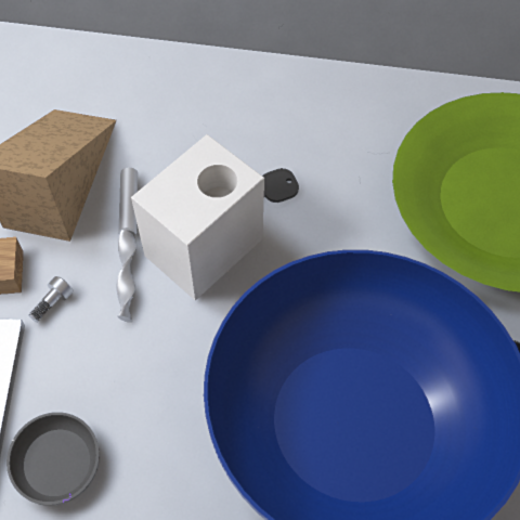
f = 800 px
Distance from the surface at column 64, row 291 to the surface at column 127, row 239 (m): 0.053 metres
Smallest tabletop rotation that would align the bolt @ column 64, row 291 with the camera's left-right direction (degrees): 55°
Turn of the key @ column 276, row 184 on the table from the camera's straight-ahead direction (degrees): 66°
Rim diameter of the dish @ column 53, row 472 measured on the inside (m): 0.048 metres
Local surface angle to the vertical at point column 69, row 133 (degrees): 55°
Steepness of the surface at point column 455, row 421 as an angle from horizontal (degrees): 34°
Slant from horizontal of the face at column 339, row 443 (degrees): 0°
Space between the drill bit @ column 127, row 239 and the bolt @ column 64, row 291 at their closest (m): 0.027 metres
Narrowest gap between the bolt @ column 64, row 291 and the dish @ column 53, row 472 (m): 0.062 metres
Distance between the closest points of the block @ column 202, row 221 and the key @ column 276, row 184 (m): 0.008 metres
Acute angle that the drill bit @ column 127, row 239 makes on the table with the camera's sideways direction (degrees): 87°
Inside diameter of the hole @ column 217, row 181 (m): 0.023 metres
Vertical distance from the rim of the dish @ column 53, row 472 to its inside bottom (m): 0.011 metres
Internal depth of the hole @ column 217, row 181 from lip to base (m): 0.023 metres
